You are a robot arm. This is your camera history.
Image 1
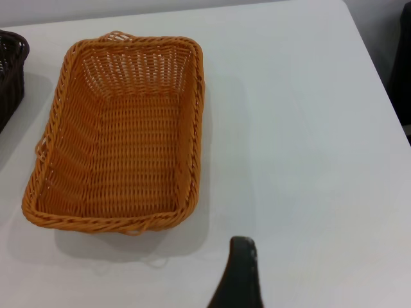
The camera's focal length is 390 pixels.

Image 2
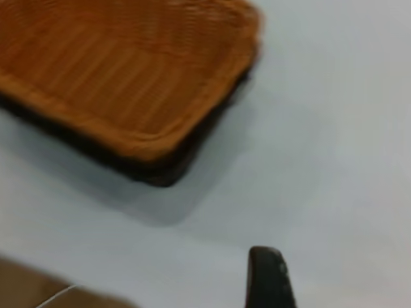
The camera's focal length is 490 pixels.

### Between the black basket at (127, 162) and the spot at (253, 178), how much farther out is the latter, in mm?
94

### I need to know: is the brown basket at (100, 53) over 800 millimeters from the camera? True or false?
false

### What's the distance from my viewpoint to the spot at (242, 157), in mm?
542

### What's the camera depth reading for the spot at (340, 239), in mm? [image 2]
495

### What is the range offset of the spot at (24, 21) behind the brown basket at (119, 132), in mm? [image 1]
195

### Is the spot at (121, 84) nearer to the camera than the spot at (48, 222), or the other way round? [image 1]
spot at (48, 222)

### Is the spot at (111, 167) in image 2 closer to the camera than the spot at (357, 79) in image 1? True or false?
true

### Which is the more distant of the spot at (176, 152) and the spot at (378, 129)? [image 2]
spot at (378, 129)

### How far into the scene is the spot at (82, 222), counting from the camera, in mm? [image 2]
505

